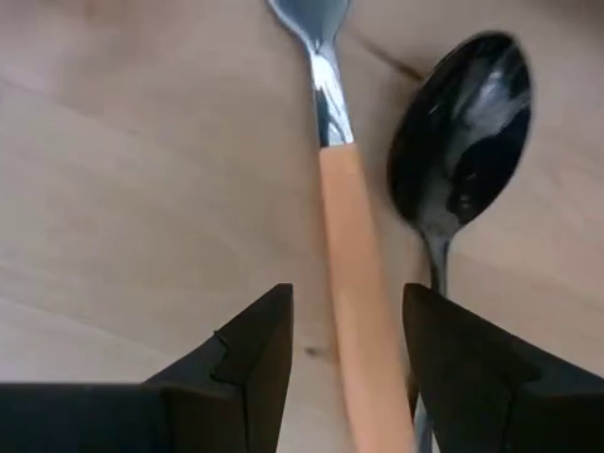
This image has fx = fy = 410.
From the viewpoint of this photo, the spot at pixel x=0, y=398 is 3.4 cm away.
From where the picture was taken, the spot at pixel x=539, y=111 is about 12.2 cm away.
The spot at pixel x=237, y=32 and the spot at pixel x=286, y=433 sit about 12.7 cm from each other.
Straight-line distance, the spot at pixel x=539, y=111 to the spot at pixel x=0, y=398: 14.0 cm.
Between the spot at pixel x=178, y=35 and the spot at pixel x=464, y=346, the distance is 9.4 cm.
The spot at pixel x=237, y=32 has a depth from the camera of 10.1 cm.
